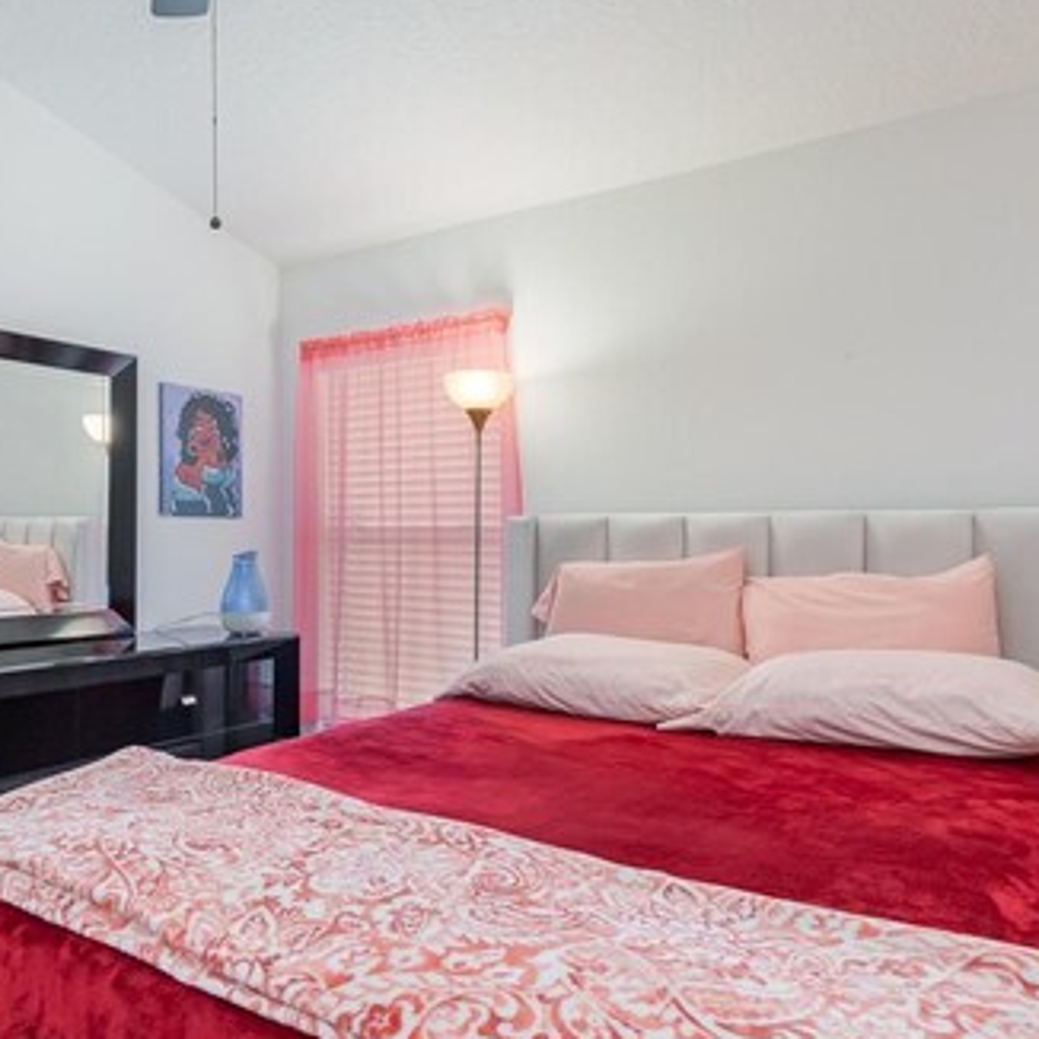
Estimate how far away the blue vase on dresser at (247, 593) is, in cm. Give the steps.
Edges: (240, 551), (247, 635)
Physical span: about 30.7 cm
Span in the image = sqrt((247 - 240)^2 + (635 - 551)^2) = 84 px
Focal length: about 920 px
Distance = focal length * physical span / span in the image = 920 * 30.7 / 84 = 336.2 cm
